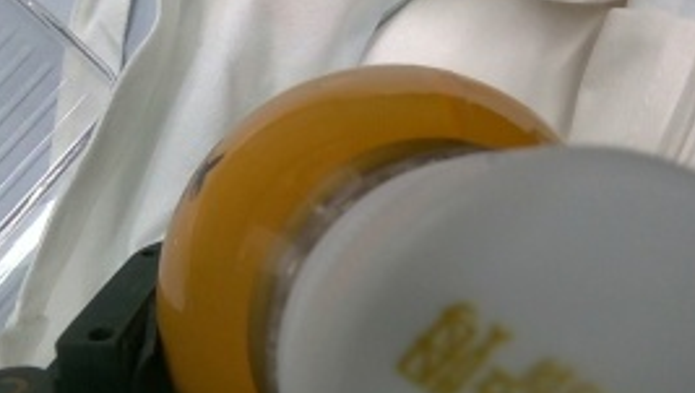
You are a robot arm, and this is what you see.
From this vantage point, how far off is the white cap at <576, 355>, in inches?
2.0in
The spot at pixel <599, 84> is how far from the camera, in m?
0.243m
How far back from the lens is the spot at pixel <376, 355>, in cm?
5.2cm
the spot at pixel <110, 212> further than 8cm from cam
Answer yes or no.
yes
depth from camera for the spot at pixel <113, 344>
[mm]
77mm
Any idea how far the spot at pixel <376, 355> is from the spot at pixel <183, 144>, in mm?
136mm
